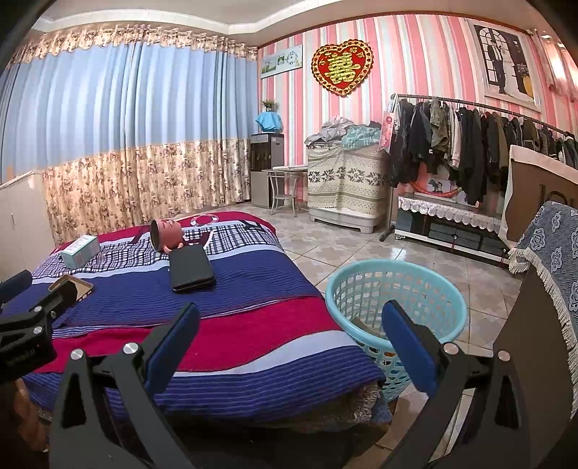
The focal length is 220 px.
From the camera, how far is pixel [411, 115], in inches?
Pixel [411, 115] sits about 57.4in away.

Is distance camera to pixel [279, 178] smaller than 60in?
Nope

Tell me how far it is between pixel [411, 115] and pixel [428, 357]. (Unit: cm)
About 199.9cm.

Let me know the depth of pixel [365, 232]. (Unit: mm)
It's roughly 2063mm from the lens.

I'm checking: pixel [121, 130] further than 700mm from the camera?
Yep

